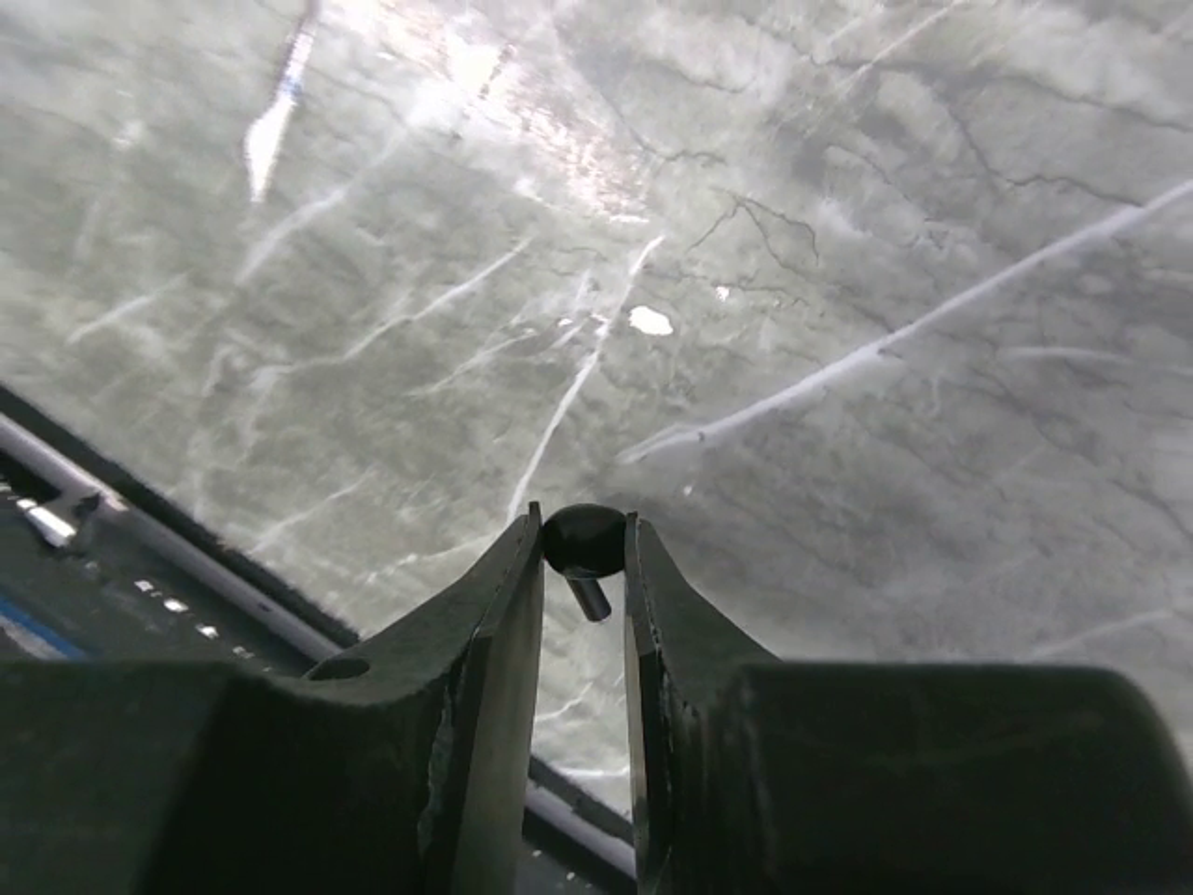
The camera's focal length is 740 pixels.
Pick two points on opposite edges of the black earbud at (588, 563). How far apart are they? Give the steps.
Real size ~ 1.2 cm
Endpoints: (548, 563), (625, 563)
Size in the image = 625 - 548 = 77 px
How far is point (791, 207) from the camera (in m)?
0.126
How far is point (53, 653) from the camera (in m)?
0.264
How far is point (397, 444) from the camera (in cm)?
17.7
